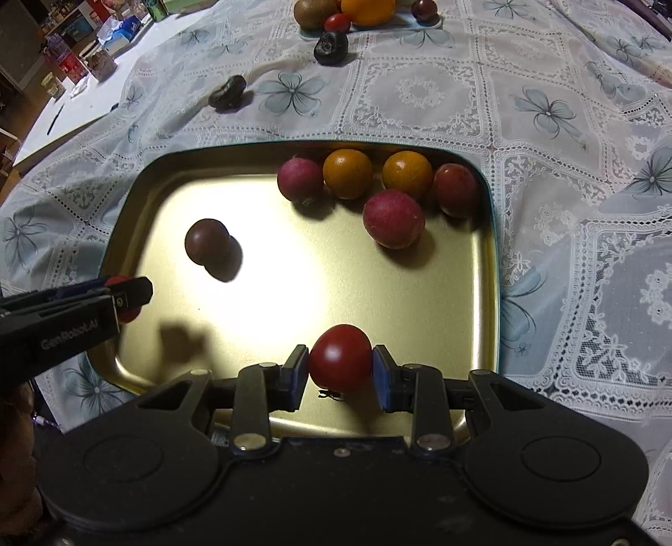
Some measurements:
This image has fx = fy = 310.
Input: If I'm looking through this camera, how far away is the surface at x=542, y=315? [m] Roughly is fine. Leave out the unit.
Output: 0.17
Input: Can you tell how far the surface at x=187, y=382 is from the camera? [m] Roughly is fine. Leave out the unit.
Output: 0.08
Input: Would you say the surface at x=287, y=32 or the surface at x=350, y=329 is farther from the camera?
Output: surface at x=287, y=32
Input: Estimate, in the real 3D scene, the distance from the surface at x=287, y=32 to the surface at x=146, y=409. [m] Roughly is fine. Leave out the unit.
Output: 0.45
Input: For the surface at x=586, y=146 and the surface at x=146, y=409, how much farther from the camera is the first? [m] Roughly is fine. Leave out the unit.
Output: 0.15
Input: camera to the surface at x=189, y=366 distance pls
[m] Roughly is fine. Leave out the unit.
Output: 0.22
Input: Judging from the image, how far is the surface at x=189, y=366 from the surface at x=350, y=329? [m] Roughly is fine. Leave out the unit.
Output: 0.15
